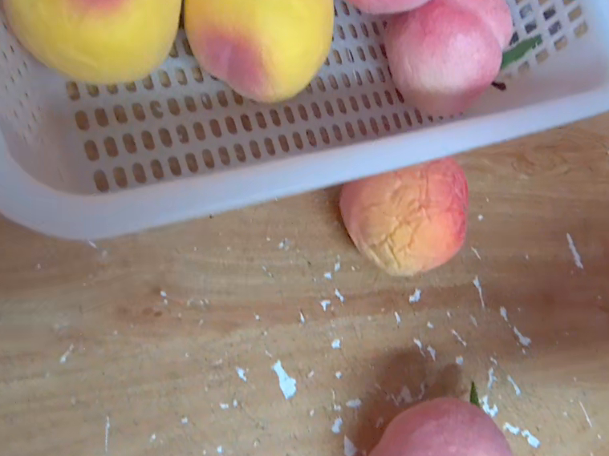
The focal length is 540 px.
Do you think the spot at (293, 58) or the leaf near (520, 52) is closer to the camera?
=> The spot at (293, 58) is closer to the camera.
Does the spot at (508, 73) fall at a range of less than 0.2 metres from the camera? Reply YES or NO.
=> NO.
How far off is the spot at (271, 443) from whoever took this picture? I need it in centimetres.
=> Looks like 28.6 centimetres.
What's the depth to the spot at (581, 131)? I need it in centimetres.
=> Estimated at 44.4 centimetres.
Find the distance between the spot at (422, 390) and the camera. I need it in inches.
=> The camera is 12.8 inches from the spot at (422, 390).
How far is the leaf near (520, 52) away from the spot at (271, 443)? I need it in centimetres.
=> About 28.5 centimetres.
